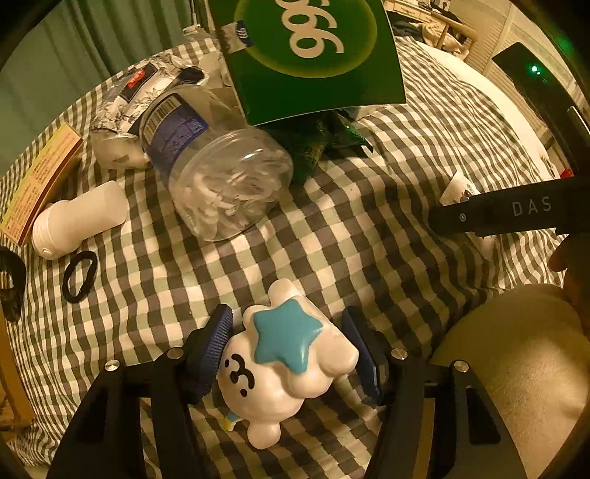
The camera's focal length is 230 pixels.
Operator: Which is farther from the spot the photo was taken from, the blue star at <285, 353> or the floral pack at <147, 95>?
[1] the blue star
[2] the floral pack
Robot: [2] the floral pack
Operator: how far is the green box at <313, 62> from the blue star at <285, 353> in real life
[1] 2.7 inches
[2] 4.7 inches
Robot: [2] 4.7 inches
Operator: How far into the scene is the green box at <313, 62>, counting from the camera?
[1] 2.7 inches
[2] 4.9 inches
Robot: [1] 2.7 inches
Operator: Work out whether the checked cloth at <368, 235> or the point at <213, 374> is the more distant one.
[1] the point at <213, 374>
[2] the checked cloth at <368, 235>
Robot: [2] the checked cloth at <368, 235>
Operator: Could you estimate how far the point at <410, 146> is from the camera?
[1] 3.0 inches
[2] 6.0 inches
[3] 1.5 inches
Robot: [2] 6.0 inches
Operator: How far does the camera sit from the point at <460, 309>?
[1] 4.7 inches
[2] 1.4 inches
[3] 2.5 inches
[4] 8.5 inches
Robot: [1] 4.7 inches
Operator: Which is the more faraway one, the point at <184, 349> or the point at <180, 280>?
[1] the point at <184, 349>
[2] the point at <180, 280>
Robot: [2] the point at <180, 280>
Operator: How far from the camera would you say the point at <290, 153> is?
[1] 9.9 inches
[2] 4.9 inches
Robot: [2] 4.9 inches
